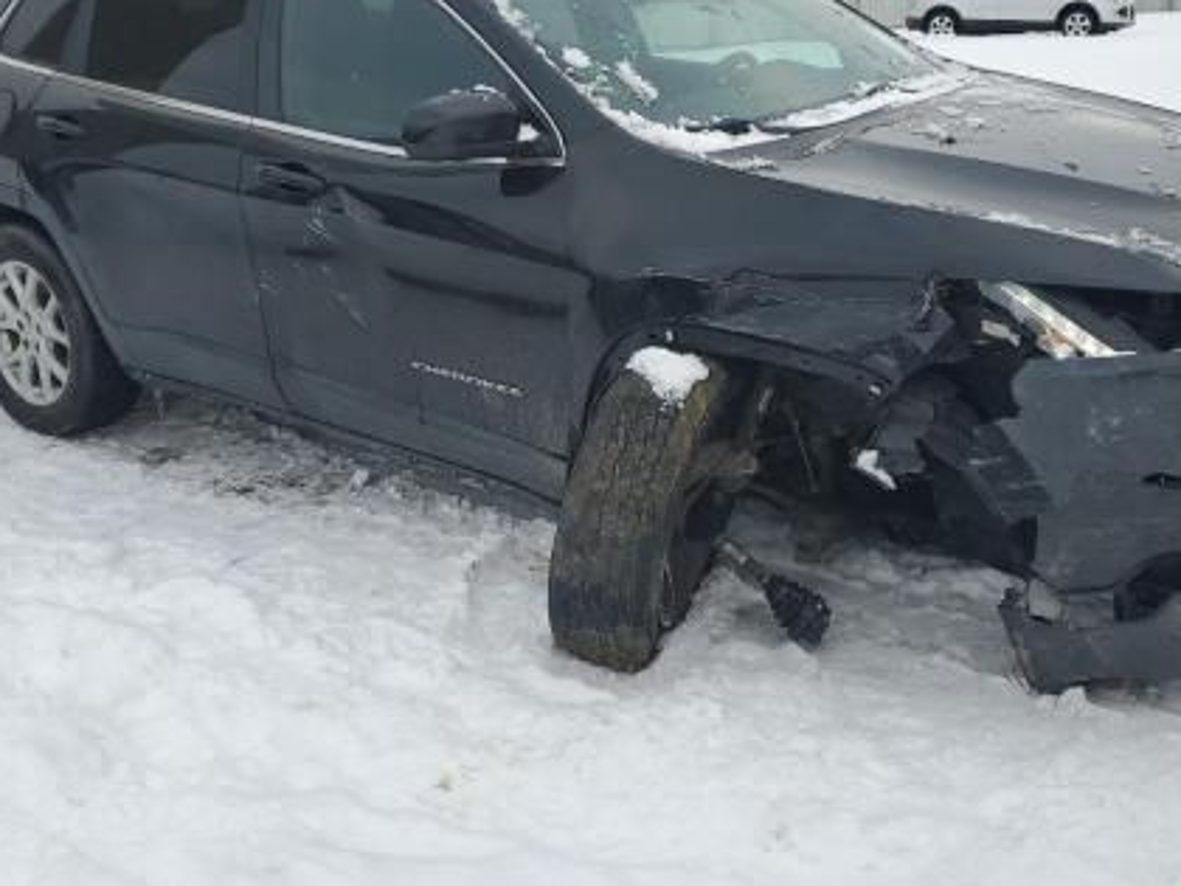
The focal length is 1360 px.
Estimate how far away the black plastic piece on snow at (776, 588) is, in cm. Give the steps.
Endpoints: (726, 540), (819, 647)
Real size ≈ 32.4 cm
Size in pixels = sqrt((819 - 726)^2 + (647 - 540)^2) = 142 px
Distance = focal length * real size / size in pixels = 1360 * 32.4 / 142 = 310.3 cm
